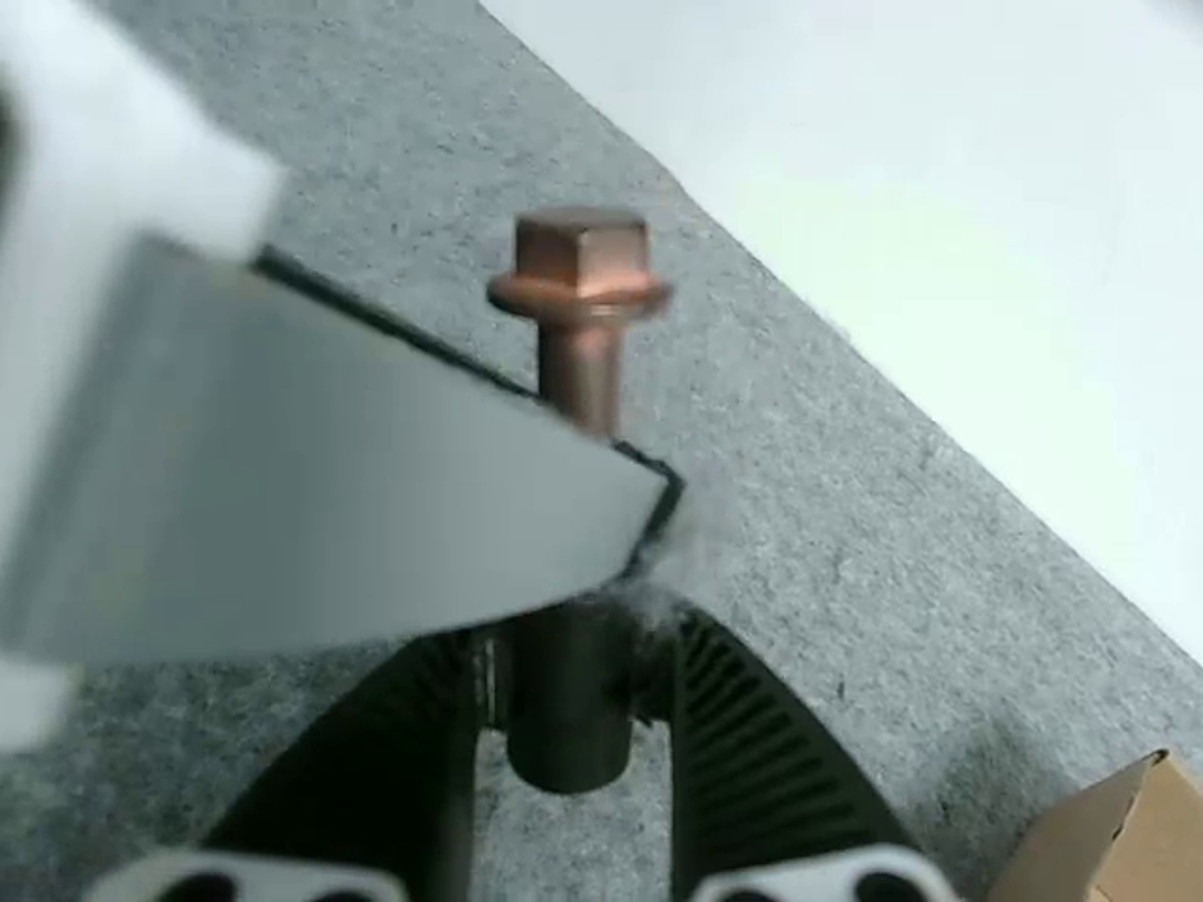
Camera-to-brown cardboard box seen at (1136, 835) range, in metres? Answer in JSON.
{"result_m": 0.252}

